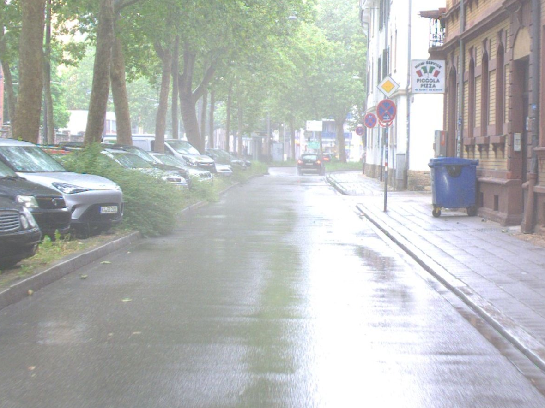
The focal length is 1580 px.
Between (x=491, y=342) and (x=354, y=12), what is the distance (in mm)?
26414

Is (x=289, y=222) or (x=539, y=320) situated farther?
(x=289, y=222)

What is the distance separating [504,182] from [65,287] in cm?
1817

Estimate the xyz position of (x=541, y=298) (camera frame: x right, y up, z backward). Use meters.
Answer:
(2.67, -0.93, -15.70)

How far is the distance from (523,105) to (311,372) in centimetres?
2036

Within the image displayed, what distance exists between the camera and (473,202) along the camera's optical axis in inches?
1379

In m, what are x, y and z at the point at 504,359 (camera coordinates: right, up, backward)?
(1.74, -1.16, -11.84)

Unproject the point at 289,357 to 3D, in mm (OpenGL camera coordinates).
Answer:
(132, -1151, -11902)

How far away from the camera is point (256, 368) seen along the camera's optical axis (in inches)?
440

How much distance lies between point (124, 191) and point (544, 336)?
13835mm

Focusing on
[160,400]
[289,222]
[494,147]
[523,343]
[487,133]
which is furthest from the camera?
[487,133]

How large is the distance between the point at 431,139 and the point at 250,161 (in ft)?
70.1

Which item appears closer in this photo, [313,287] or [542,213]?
[542,213]

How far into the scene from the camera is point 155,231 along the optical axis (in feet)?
88.5

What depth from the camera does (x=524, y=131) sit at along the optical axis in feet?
99.4

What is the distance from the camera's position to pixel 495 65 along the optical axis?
35.3 meters

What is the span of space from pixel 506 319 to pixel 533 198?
15894 millimetres

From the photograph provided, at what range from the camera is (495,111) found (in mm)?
35309

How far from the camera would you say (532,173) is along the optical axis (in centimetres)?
2996

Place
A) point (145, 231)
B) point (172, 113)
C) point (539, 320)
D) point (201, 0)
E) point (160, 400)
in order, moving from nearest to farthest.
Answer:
point (160, 400)
point (539, 320)
point (145, 231)
point (201, 0)
point (172, 113)

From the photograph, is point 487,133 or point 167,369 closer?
point 167,369

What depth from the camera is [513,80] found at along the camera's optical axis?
3268cm

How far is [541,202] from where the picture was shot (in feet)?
89.5
